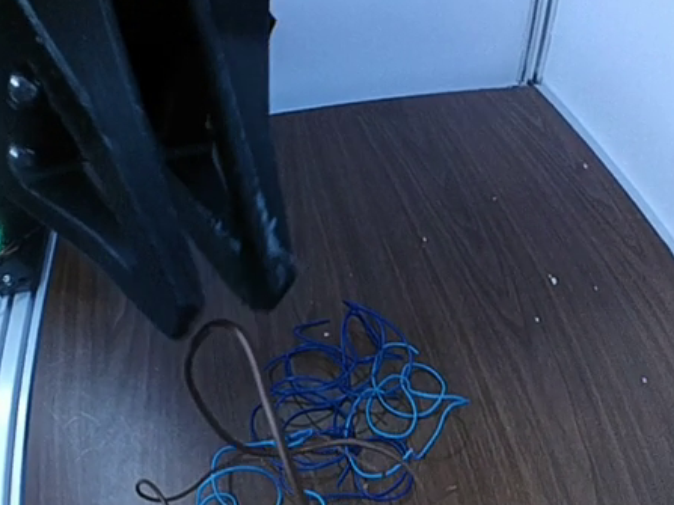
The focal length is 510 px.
(1) What depth does the camera see the spot at (x=395, y=463) at?
a) 80 cm
b) 38 cm
c) 171 cm
Solution: b
(2) Along the viewing direction, how far away is the spot at (x=618, y=422)?
a) 19 cm
b) 80 cm
c) 39 cm
Solution: c
(3) What's the distance to the spot at (x=305, y=296) from the camera position?
a) 22 cm
b) 10 cm
c) 49 cm
Solution: c
